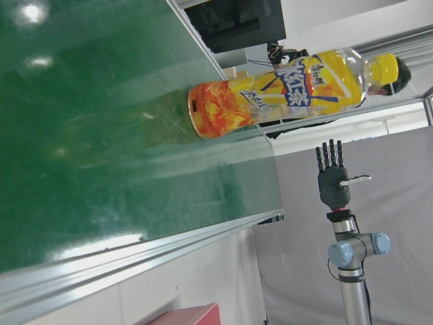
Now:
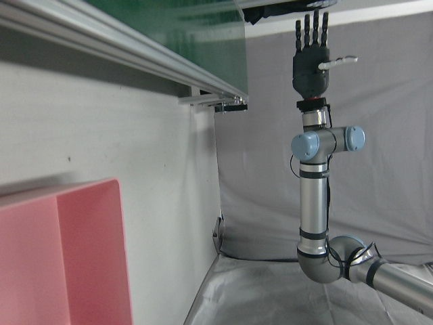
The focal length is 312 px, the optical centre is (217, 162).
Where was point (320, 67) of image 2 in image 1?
[341, 184]
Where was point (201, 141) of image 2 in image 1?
[245, 249]
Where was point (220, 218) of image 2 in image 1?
[265, 321]
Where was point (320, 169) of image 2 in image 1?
[356, 273]
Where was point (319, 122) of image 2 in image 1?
[348, 229]
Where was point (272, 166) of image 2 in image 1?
[309, 266]
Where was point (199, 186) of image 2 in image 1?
[247, 292]
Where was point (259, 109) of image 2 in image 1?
[292, 215]
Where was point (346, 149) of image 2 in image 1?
[375, 253]
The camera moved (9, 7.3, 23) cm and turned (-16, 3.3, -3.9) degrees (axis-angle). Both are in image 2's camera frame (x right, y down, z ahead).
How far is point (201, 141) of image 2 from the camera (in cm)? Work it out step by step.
In image 1: (245, 249)
Lens distortion: small
With the camera's turn undone = (245, 249) rotated by (16, -3.3, 3.9) degrees = (223, 161)
Parallax in x = 223 - 201 = 22 px
Pixels from centre = 223 - 217 = 6 px
Depth = (focal length * move right - pixels from centre * move ahead) / parallax = (312 * 9 - 6 * 23) / 22 = (2808 - 138) / 22 = 2670 / 22 = 121.4 cm
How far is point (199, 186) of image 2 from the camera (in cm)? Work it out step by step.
In image 1: (247, 292)
Lens distortion: small
With the camera's turn undone = (247, 292) rotated by (16, -3.3, 3.9) degrees = (222, 199)
Parallax in x = 222 - 199 = 23 px
Pixels from centre = 222 - 217 = 5 px
Depth = (focal length * move right - pixels from centre * move ahead) / parallax = (312 * 9 - 5 * 23) / 23 = (2808 - 115) / 23 = 2693 / 23 = 117.1 cm
